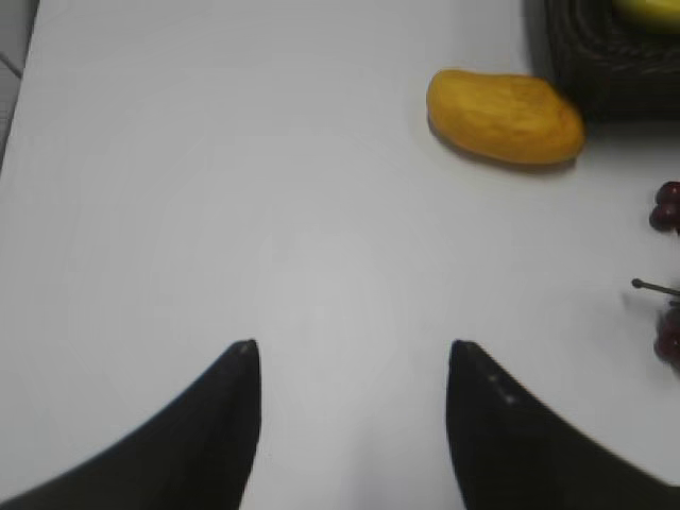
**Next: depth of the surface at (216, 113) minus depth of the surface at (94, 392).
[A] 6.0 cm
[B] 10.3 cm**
[B]

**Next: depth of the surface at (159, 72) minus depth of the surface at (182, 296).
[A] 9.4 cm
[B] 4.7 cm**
[A]

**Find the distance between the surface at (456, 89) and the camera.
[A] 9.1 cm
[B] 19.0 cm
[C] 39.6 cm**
[C]

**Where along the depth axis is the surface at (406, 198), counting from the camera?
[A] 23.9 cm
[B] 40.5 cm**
[B]

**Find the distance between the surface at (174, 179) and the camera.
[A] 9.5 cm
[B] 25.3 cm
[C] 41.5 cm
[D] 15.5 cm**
[C]

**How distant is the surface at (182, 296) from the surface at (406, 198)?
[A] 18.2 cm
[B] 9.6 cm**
[A]

